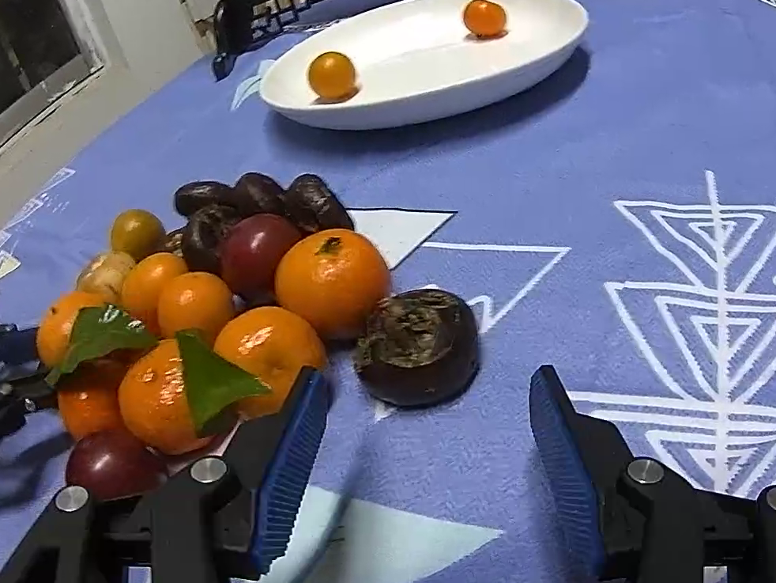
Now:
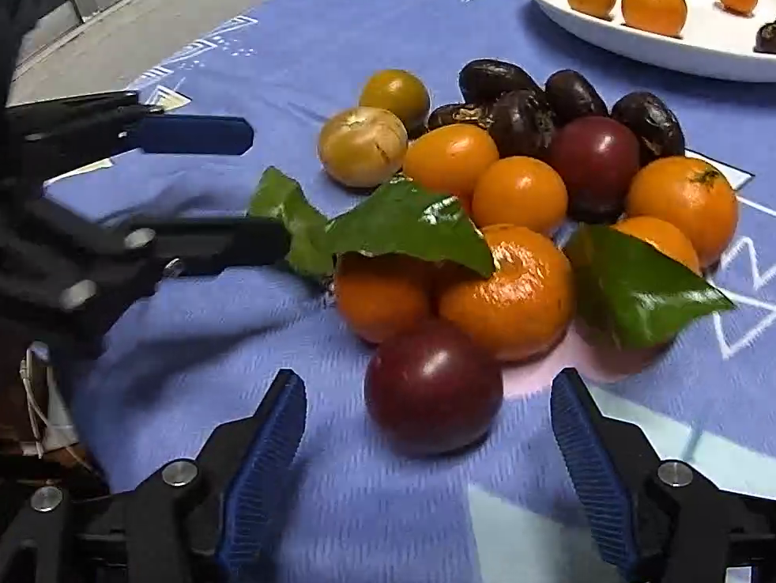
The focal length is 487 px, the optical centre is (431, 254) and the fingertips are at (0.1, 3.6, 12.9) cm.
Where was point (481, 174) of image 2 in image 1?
[158, 297]
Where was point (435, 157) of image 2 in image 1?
[136, 289]
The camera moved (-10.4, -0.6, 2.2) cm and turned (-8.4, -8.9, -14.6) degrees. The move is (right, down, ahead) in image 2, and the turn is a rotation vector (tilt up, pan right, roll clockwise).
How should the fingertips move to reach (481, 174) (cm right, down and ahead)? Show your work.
Match in image 1: (158, 297)
Lens distortion: too large to triangulate
Depth by eye: about 19.1 cm
Right of the camera = (x - centre x) * depth / focal length = (481 - 431) * 19.1 / 487 = 2.0 cm
Down from the camera = (y - centre y) * depth / focal length = (174 - 254) * 19.1 / 487 = -3.1 cm
Offset = (right, down, depth) - fingertips = (2.0, -3.1, 19.1) - (0.1, 3.6, 12.9) = (1.9, -6.7, 6.2) cm
Between the fingers? no
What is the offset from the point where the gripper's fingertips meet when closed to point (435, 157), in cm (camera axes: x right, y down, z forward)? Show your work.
Match in image 1: (136, 289)
Lens distortion: too large to triangulate
Depth by eye: about 19.4 cm
Right of the camera = (x - centre x) * depth / focal length = (435 - 431) * 19.4 / 487 = 0.2 cm
Down from the camera = (y - centre y) * depth / focal length = (157 - 254) * 19.4 / 487 = -3.9 cm
Offset = (right, down, depth) - fingertips = (0.2, -3.9, 19.4) - (0.1, 3.6, 12.9) = (0.1, -7.5, 6.5) cm
Between the fingers? no
